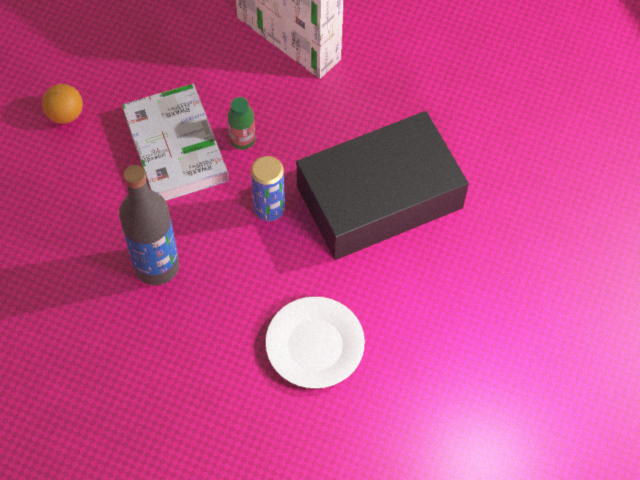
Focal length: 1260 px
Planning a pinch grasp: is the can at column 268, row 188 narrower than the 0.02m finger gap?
No
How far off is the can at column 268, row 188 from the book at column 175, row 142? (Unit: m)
Approximately 0.23m.
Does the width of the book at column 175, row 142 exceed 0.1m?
Yes
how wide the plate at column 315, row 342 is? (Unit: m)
Approximately 0.16m.
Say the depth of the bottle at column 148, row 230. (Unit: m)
Around 1.92m.
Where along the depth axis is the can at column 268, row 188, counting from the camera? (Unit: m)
2.04m or so.
